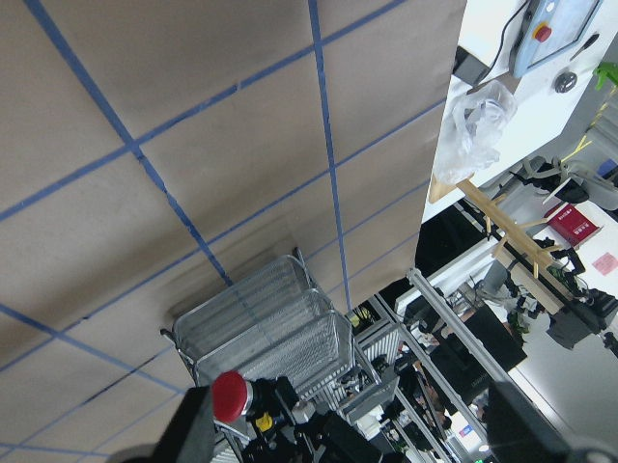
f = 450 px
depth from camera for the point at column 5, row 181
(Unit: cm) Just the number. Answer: 43.0
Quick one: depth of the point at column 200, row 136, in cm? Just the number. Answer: 53.4
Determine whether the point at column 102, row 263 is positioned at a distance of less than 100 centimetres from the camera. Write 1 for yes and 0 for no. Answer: 1
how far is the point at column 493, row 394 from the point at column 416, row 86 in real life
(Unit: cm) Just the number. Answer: 64.6
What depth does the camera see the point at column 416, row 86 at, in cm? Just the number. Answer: 70.9
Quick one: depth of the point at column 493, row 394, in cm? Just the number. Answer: 13.8
